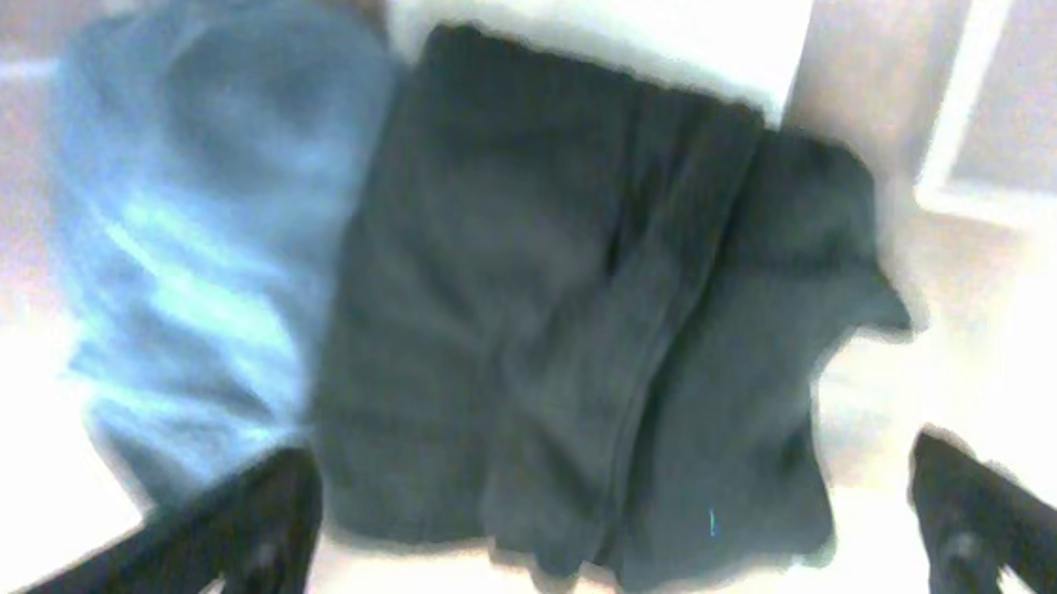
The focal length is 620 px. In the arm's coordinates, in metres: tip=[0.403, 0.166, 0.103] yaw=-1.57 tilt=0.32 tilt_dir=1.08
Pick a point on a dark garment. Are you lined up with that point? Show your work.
Dark garment: at (613, 279)
Where the gripper would land: (662, 317)
Gap right in the image ≈ -0.014 m
Gap up in the image ≈ 0.008 m
Image right, in the arm's axes = (cos(yaw), sin(yaw)) = (cos(-1.57), sin(-1.57)) = (0.001, -1.000)
Image up, in the arm's axes = (-sin(yaw), cos(yaw)) = (1.000, 0.001)
Move = gap right × image right + gap up × image up = -0.014 × (0.001, -1.000) + 0.008 × (1.000, 0.001) = (0.008, 0.014) m
Goal = tip + move = (0.403, 0.166) + (0.008, 0.014) = (0.411, 0.180) m
Distance to move = √(0.008² + 0.014²) = 0.016 m
Lined up (within 0.02 m)? 0.016 < 0.02, so yes
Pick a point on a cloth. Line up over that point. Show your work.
Cloth: at (222, 99)
Where the gripper would land: (662, 317)
Gap right in the image ≈ -0.122 m
Gap up in the image ≈ 0.053 m
Image right, in the arm's axes = (cos(yaw), sin(yaw)) = (cos(-1.57), sin(-1.57)) = (0.001, -1.000)
Image up, in the arm's axes = (-sin(yaw), cos(yaw)) = (1.000, 0.001)
Move = gap right × image right + gap up × image up = -0.122 × (0.001, -1.000) + 0.053 × (1.000, 0.001) = (0.053, 0.122) m
Goal = tip + move = (0.403, 0.166) + (0.053, 0.122) = (0.456, 0.288) m
Distance to move = √(0.053² + 0.122²) = 0.133 m
Lined up already (within 0.02 m)? 0.133 ≥ 0.02, so no
